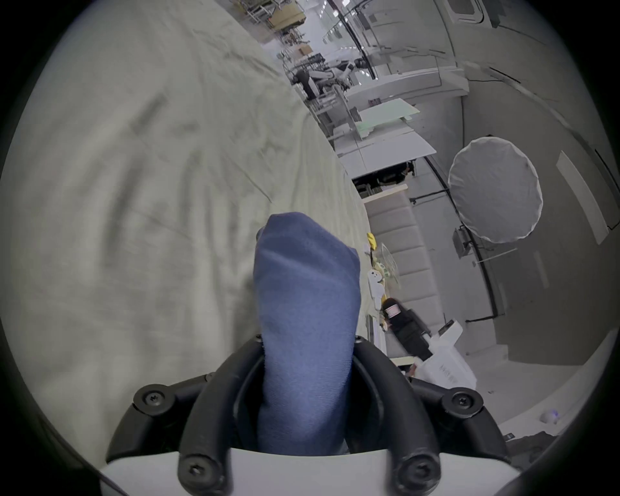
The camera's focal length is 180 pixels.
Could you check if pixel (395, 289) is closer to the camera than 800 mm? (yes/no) No.
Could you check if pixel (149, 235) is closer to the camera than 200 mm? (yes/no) Yes.
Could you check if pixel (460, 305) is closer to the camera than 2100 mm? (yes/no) No.
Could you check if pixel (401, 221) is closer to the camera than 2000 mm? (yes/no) Yes.
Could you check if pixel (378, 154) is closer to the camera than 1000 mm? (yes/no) No.
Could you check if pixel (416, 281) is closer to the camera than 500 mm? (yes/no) No.
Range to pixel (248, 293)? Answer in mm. 184 mm.
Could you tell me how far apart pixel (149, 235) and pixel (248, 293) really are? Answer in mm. 114 mm.
